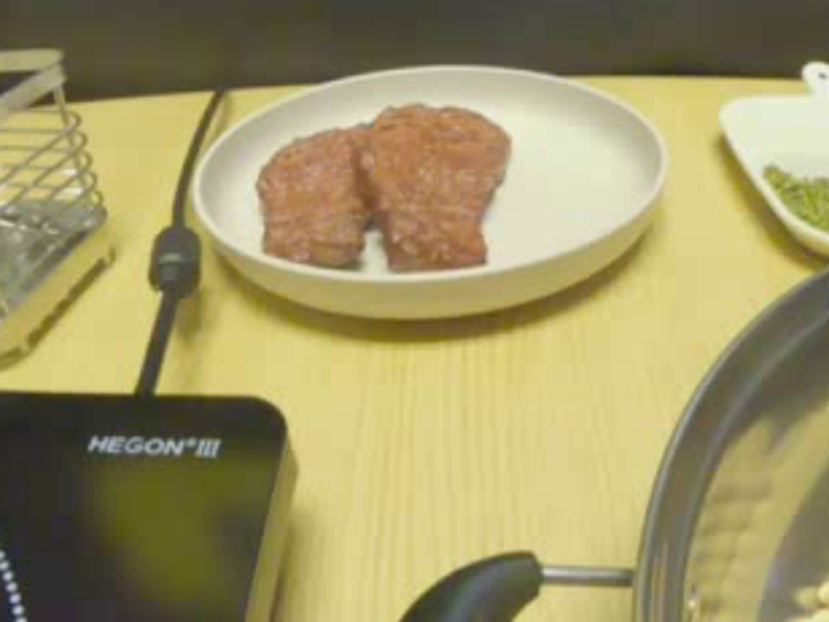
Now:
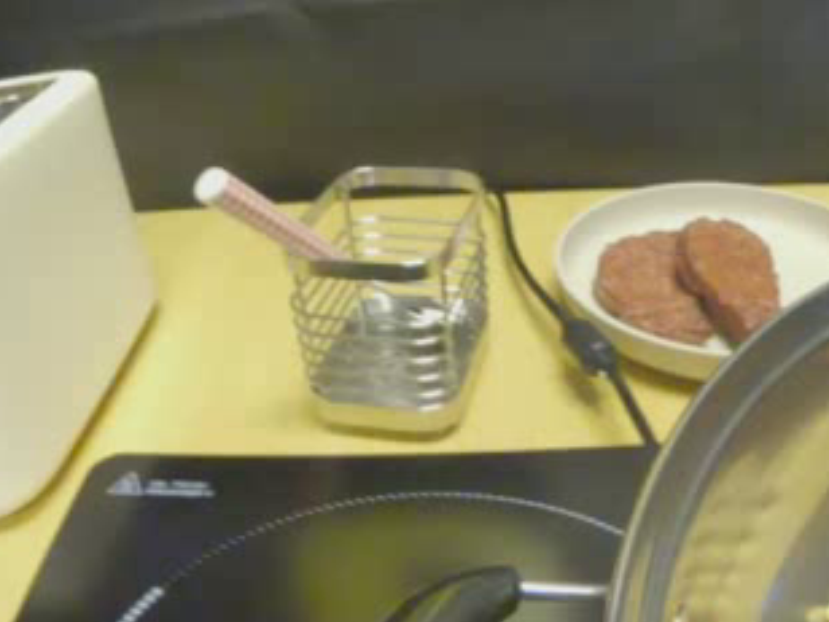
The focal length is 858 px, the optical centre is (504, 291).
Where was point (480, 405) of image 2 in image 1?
[57, 330]
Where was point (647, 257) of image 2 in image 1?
[332, 152]
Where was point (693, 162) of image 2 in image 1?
[466, 48]
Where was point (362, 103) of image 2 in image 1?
out of view
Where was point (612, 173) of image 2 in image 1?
[362, 70]
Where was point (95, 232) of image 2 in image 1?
out of view
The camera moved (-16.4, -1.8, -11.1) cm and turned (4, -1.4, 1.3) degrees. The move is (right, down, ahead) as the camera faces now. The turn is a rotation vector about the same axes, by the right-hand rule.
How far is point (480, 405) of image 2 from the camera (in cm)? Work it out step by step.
Same point in image 1: (57, 330)
Lens distortion: too large to triangulate
Depth by eye ≈ 44.0 cm
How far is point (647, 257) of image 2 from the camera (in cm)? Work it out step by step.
Same point in image 1: (332, 152)
Lens distortion: too large to triangulate
Depth by eye ≈ 52.7 cm
